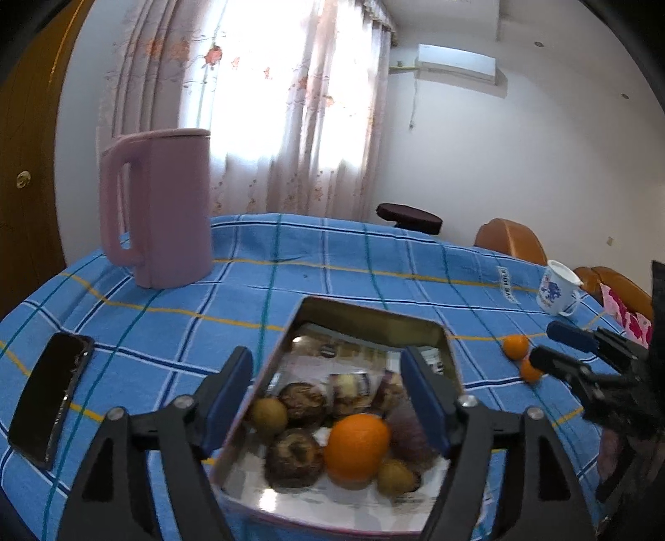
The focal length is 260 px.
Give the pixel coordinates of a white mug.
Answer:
(557,291)

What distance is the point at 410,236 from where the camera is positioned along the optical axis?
0.460 m

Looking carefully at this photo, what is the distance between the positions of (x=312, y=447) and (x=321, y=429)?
3.7cm

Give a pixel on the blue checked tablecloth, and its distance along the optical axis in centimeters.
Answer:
[333, 258], 42.4 centimeters

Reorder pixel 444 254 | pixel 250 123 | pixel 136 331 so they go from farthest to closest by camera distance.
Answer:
pixel 250 123 > pixel 444 254 > pixel 136 331

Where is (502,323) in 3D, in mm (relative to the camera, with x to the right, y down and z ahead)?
(287, 63, 336)

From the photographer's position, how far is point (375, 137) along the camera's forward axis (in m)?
2.121

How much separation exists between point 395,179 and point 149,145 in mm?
2574

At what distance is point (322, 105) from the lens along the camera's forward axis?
1.329m

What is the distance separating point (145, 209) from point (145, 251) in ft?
0.186

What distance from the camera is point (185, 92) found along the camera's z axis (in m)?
0.655

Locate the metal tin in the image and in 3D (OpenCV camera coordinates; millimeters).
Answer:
(366,321), at (42, 37, 255)

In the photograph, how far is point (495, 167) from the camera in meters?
1.877

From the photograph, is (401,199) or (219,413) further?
(401,199)

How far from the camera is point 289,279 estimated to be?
37.5cm

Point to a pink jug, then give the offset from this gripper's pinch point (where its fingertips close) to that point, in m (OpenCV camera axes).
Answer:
(160, 208), offset (-0.208, -0.131, 0.132)

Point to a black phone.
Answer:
(50,395)

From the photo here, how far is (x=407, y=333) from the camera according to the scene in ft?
0.826

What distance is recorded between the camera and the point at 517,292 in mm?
441

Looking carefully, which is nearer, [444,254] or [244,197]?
[444,254]

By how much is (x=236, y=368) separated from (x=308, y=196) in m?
1.646

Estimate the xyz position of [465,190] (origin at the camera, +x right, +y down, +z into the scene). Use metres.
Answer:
(1.395, -0.932, 2.123)
